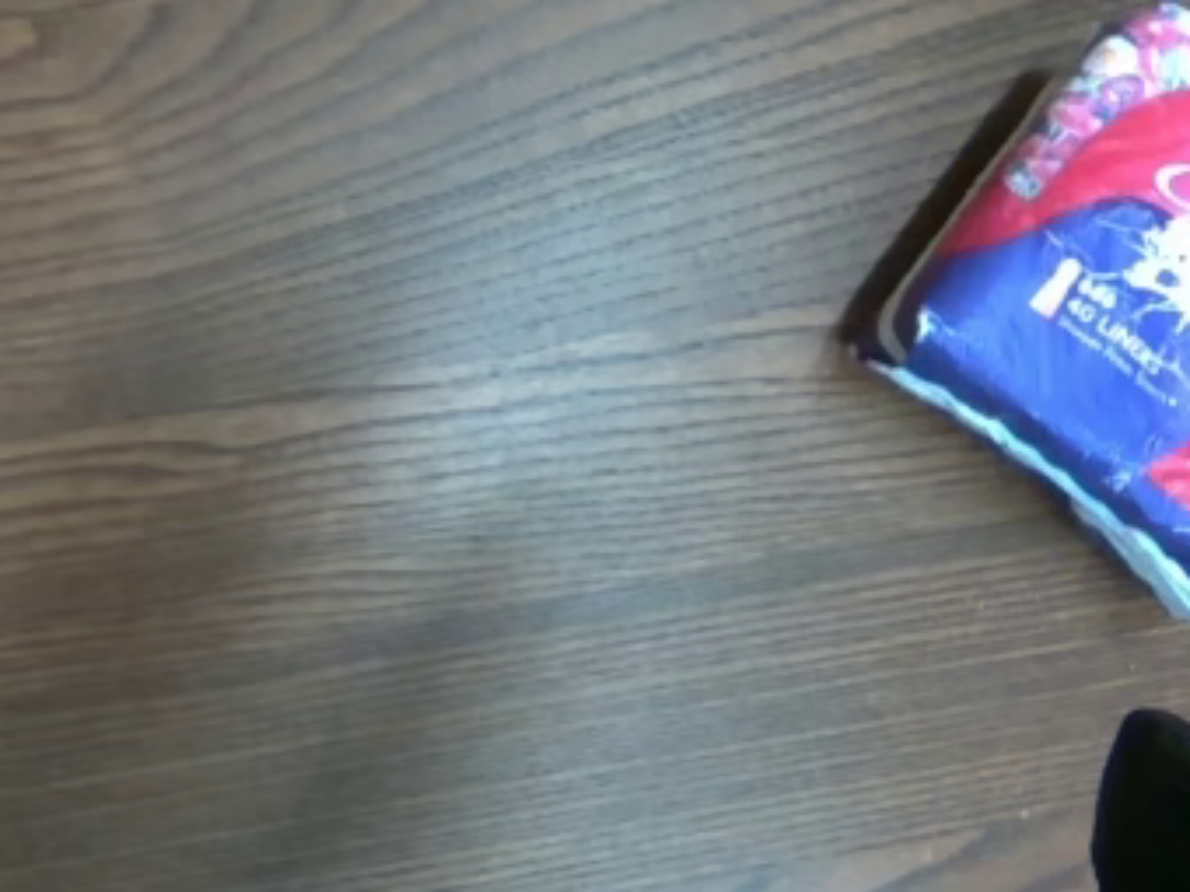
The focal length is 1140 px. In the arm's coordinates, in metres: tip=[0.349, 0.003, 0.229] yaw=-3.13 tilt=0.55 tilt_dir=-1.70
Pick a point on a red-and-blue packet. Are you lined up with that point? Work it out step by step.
Red-and-blue packet: pixel (1167, 313)
Where the gripper would land: (414, 559)
Offset right in the image ≈ 0.194 m
Offset up in the image ≈ 0.070 m
Image right, in the arm's axes = (cos(yaw), sin(yaw)) = (cos(-3.13), sin(-3.13)) = (-1.000, -0.012)
Image up, in the arm's axes = (-sin(yaw), cos(yaw)) = (0.012, -1.000)
Move = offset right · image right + offset up · image up = 0.194 · (-1.000, -0.012) + 0.070 · (0.012, -1.000) = (-0.193, -0.072) m
New position = tip + move = (0.349, 0.003) + (-0.193, -0.072) = (0.156, -0.069) m
Distance to move = √((-0.193)² + (-0.072)²) = 0.206 m
Lined up (within 0.02 m)? 0.206 ≥ 0.02, so no
